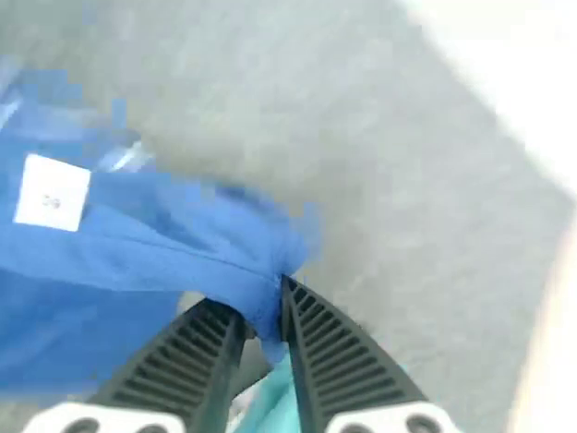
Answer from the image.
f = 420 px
Pixel x=551, y=282 appears at a camera distance of 44.5 centimeters.
From the lens, pixel x=120, y=116 is about 25.1 centimeters away.
Seen from the camera, pixel x=138, y=38 lies at a depth of 25.4 centimeters.
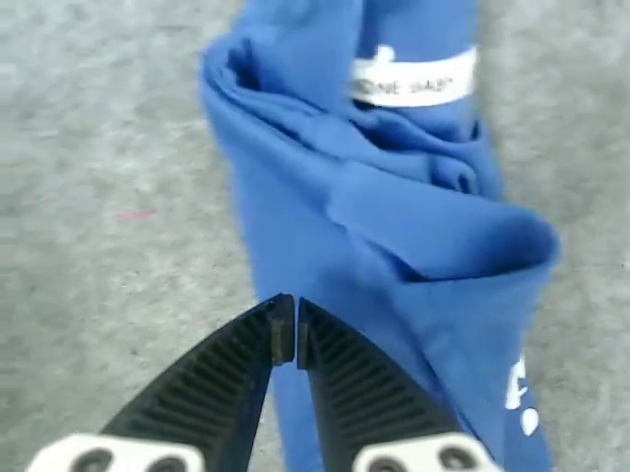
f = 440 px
Pixel x=371, y=129 appears at a camera distance of 13.2 centimeters.
From the lens, pixel x=112, y=397 is about 18.3 centimeters away.
Seen from the camera, pixel x=572, y=449 lies at a depth of 20.3 centimeters.
